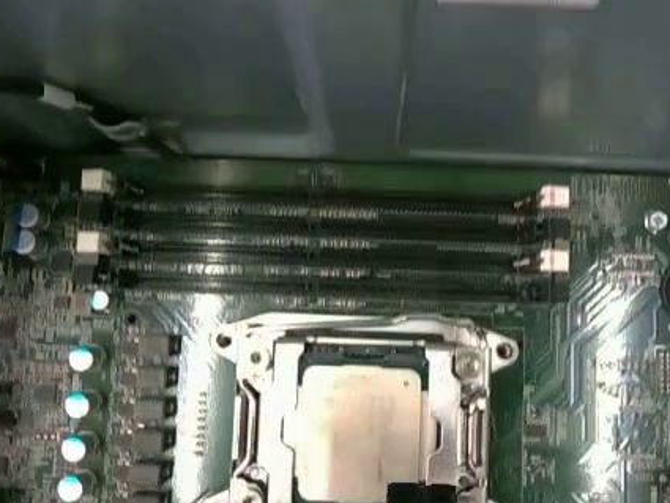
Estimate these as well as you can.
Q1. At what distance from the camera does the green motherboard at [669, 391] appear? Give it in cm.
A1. Approximately 20.0 cm.

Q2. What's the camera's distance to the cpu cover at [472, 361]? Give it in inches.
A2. About 7.9 in from the camera.

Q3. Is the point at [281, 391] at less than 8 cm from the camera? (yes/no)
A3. no

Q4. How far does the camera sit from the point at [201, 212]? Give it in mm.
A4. The point at [201, 212] sits about 217 mm away.

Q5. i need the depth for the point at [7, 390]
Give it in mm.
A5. It's roughly 214 mm from the lens.

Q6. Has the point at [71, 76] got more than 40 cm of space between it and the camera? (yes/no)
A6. no

